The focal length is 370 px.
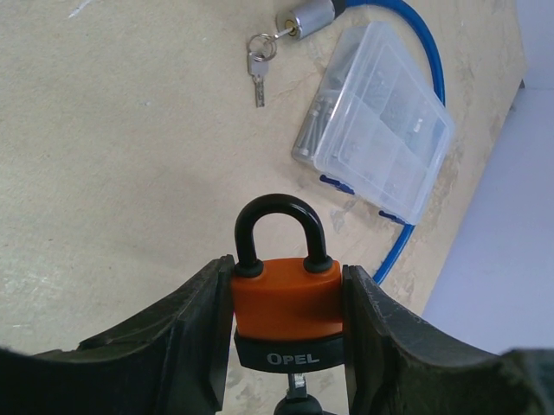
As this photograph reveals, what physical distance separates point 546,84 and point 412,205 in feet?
1.711

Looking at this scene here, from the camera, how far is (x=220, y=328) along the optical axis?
117mm

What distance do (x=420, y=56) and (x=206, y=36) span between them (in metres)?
0.281

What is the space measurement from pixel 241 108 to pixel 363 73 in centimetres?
10.7

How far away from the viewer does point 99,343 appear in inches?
2.94

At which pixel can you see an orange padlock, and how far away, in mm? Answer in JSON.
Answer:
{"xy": [287, 307], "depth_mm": 134}

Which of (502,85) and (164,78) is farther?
(502,85)

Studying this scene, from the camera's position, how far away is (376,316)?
87 mm

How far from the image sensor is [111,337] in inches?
3.06

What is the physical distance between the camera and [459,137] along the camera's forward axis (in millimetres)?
554

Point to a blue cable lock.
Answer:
(421, 35)

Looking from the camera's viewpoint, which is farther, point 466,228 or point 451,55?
point 466,228

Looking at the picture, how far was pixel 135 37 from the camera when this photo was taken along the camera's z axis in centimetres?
22.3

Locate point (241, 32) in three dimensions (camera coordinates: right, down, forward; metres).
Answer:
(-0.025, -0.123, 0.265)

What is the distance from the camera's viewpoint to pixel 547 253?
591mm

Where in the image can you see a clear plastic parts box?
(378, 121)

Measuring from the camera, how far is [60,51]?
0.663 ft

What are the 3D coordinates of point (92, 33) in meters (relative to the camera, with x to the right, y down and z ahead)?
(-0.099, -0.094, 0.209)

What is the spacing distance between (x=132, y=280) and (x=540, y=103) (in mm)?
806

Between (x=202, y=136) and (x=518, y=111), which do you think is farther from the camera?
(x=518, y=111)
